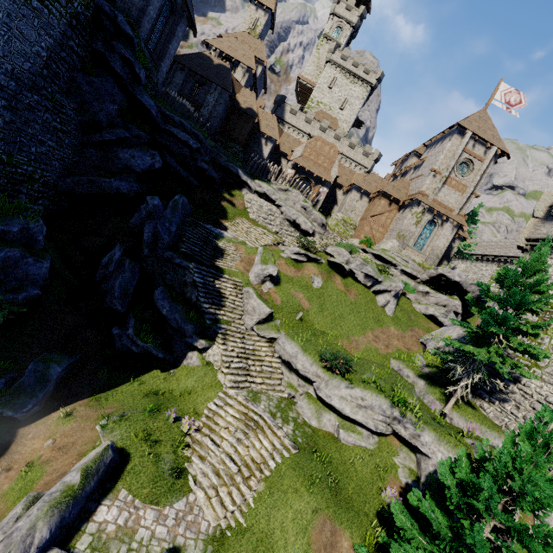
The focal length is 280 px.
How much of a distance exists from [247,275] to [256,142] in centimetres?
2346

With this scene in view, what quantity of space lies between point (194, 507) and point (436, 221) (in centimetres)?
3406

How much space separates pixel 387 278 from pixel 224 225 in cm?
1588

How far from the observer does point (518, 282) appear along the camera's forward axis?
1409 centimetres

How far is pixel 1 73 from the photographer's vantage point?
40.7 feet

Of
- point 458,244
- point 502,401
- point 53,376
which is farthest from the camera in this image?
point 458,244

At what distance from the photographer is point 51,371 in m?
11.7

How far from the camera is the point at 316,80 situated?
56.2 meters

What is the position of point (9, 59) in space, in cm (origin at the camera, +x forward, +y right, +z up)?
(1267, -1222, 996)

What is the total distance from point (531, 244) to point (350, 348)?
14.1 meters

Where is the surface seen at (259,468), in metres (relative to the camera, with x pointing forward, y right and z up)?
(10.70, -0.65, -7.44)

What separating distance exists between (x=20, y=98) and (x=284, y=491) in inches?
833

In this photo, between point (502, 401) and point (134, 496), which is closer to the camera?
point (134, 496)

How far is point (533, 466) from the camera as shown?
258 inches

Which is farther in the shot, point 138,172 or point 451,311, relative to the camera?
point 451,311

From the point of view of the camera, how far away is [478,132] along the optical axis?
30.6m

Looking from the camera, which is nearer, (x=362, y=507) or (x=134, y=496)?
(x=134, y=496)

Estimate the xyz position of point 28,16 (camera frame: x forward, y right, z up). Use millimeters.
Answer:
(12570, -11254, 11804)

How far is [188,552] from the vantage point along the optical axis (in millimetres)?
8062

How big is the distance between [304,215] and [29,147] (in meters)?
22.0

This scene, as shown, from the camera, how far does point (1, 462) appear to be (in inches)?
368

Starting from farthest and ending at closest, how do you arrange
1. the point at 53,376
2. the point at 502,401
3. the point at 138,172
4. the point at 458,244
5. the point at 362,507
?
1. the point at 458,244
2. the point at 138,172
3. the point at 502,401
4. the point at 53,376
5. the point at 362,507

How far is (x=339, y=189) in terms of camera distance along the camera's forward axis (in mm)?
39906
